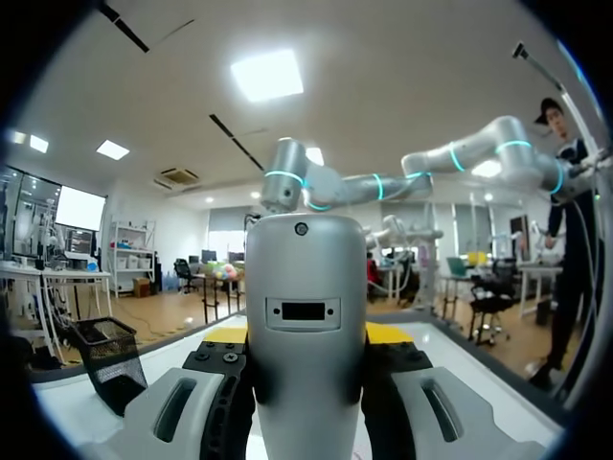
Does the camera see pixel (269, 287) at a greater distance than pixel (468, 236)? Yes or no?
no
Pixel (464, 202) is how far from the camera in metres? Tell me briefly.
I'd estimate 3.99 meters.
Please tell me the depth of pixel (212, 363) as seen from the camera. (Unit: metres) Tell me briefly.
Somewhere near 0.06 meters.
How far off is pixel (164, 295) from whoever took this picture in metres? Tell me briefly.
It's about 3.53 meters away.
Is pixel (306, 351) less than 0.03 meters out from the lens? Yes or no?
no
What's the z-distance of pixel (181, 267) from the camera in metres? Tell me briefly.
Around 4.19 meters.
